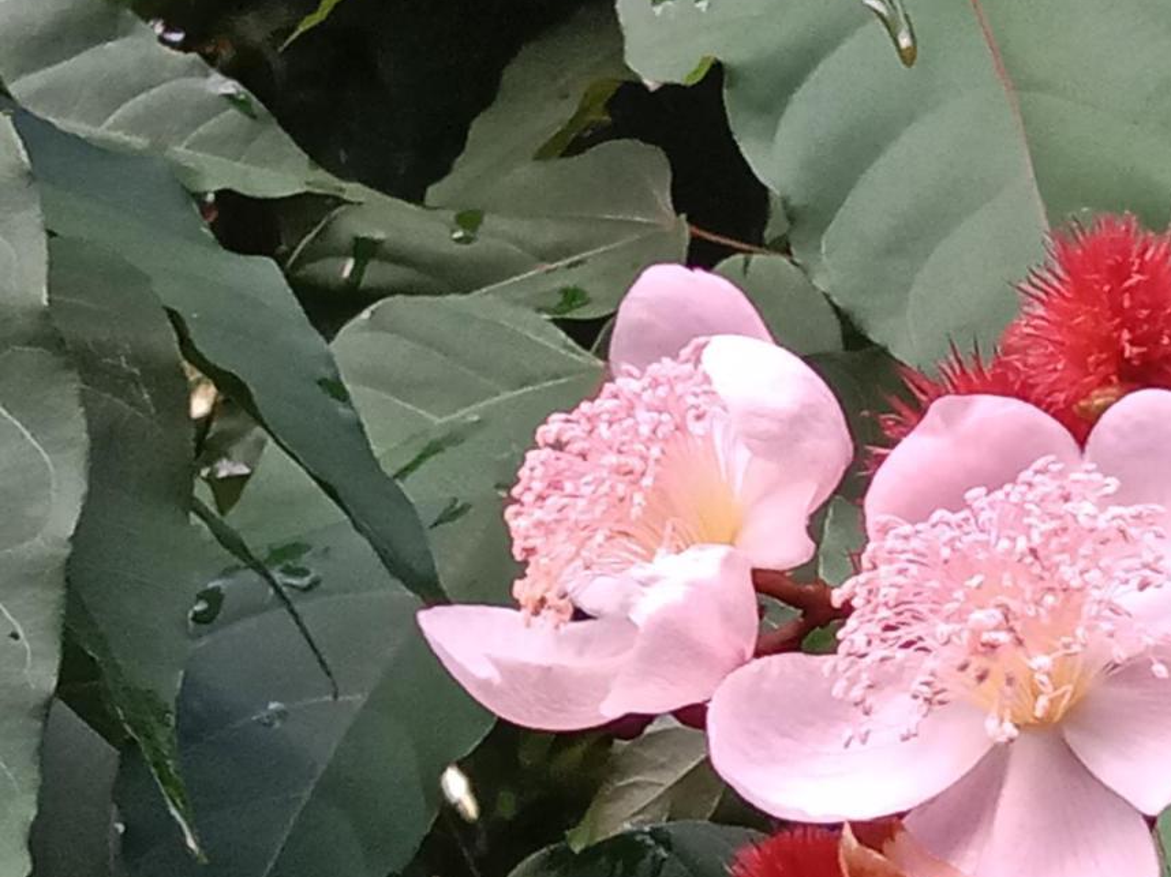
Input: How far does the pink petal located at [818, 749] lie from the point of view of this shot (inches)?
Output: Estimated at 9.3 inches.
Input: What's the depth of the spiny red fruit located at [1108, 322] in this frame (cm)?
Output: The spiny red fruit located at [1108, 322] sits about 24.0 centimetres away.
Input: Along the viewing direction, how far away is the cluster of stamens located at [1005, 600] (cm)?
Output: The camera is 23.4 centimetres from the cluster of stamens located at [1005, 600].
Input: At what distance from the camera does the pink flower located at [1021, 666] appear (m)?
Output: Its depth is about 0.234 metres.
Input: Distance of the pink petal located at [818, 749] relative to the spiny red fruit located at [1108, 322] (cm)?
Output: About 4.7 centimetres.
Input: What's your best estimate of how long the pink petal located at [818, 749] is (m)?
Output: I'd say 0.024 metres.
